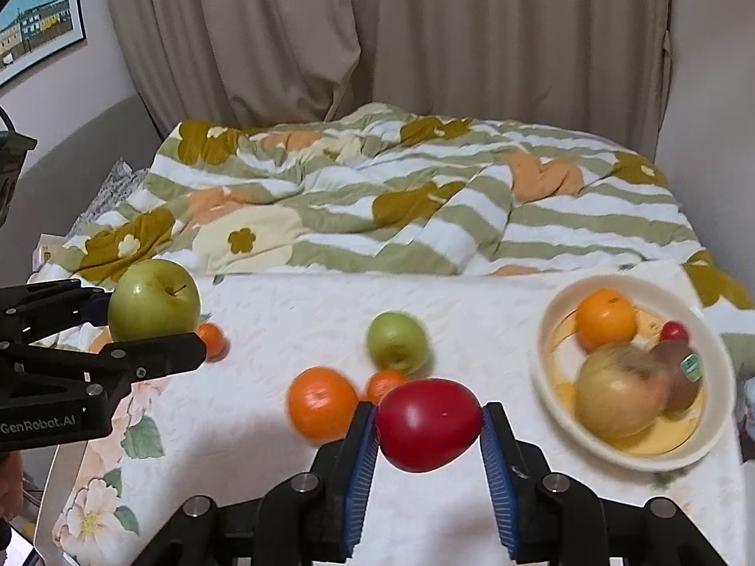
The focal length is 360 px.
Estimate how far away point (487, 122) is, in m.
1.08
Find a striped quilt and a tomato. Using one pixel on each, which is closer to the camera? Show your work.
Striped quilt: at (384, 189), depth ≈ 79.1 cm
Tomato: at (427, 421), depth ≈ 10.5 cm
Compare the depths: 10.5 < 79.1
Closer: tomato
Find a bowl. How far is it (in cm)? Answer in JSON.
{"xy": [648, 296], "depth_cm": 31.8}
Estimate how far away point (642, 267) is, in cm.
36.8
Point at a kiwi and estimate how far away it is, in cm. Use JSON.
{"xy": [684, 366], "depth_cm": 23.4}
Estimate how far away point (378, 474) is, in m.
0.25
